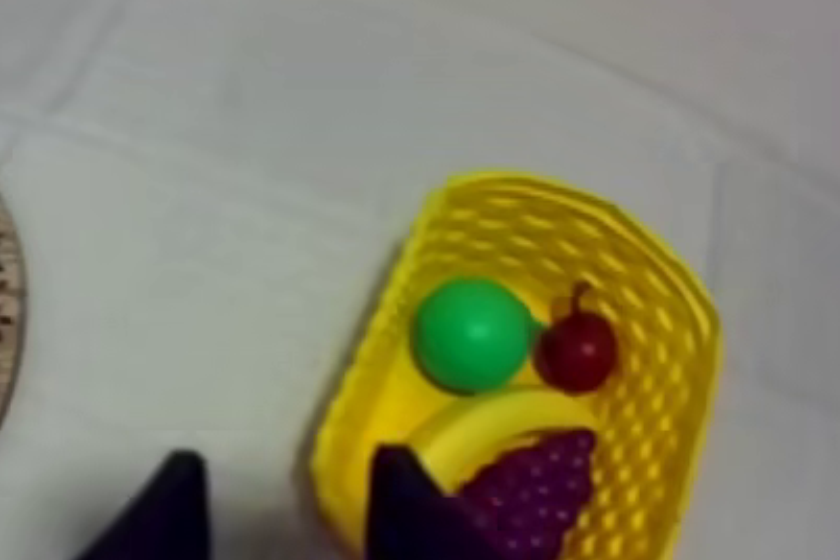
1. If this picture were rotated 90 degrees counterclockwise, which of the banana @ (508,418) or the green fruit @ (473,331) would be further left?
the green fruit
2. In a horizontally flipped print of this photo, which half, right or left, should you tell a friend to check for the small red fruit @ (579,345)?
left
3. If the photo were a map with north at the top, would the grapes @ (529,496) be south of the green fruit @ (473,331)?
yes
